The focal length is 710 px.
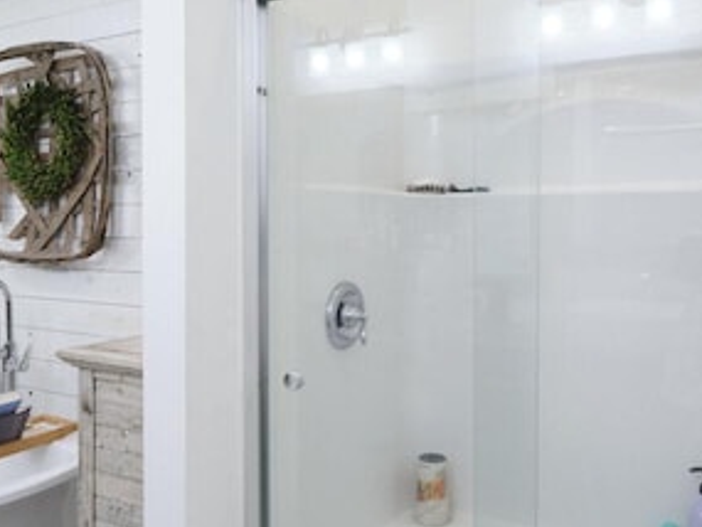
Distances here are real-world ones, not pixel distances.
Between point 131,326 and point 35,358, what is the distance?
597 mm

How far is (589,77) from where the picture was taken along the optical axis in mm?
1947

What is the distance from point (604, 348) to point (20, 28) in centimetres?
270

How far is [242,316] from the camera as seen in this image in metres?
1.45

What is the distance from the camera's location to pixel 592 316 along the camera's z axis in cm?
199

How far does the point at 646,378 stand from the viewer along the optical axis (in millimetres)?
1913

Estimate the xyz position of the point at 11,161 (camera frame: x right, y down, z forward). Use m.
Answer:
(-1.34, -0.39, 2.90)

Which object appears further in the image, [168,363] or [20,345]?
[20,345]

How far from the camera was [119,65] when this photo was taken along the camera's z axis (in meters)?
2.83

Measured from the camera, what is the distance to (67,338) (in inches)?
117

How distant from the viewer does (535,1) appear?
157cm

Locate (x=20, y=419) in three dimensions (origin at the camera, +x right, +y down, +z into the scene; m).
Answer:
(-1.09, 0.52, 2.34)

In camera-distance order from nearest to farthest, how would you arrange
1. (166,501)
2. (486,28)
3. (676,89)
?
(166,501), (486,28), (676,89)

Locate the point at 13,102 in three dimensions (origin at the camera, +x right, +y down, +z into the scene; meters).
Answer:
(-1.39, -0.65, 3.04)

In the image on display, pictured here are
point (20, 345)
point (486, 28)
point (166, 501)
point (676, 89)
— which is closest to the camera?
point (166, 501)

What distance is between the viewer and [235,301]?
4.71ft

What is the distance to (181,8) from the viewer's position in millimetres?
1317

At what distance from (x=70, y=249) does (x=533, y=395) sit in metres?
1.99

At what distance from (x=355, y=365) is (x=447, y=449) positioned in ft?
1.44

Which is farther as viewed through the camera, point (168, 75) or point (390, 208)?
point (390, 208)

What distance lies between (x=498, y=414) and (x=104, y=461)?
0.93 m

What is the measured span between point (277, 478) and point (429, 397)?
635 millimetres

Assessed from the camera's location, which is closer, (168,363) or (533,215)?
(168,363)
